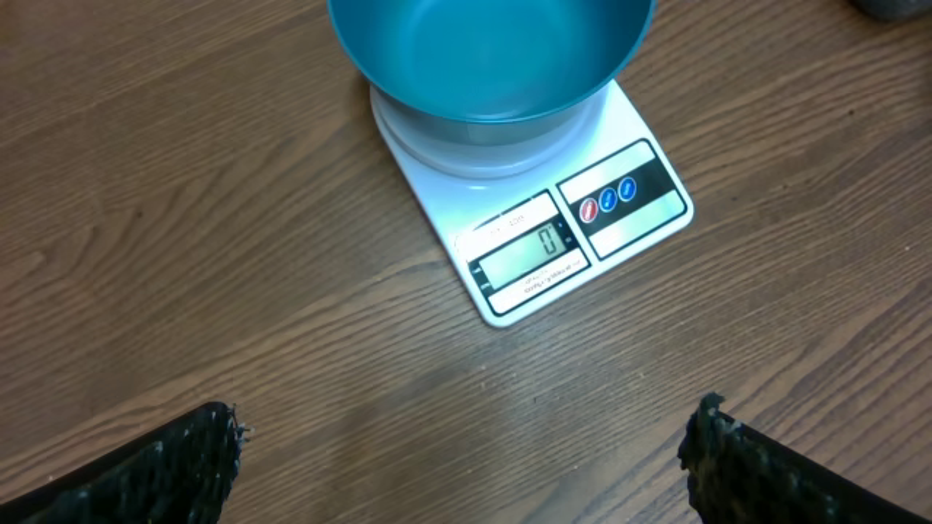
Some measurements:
gripper lateral delta to the white scale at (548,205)	right 5.0cm
fingertip centering move for the blue bowl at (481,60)	right 0.8cm / up 5.6cm
the blue bowl depth along approach from the fingertips	24.9cm
TCP to the white scale along tool axis	21.0cm
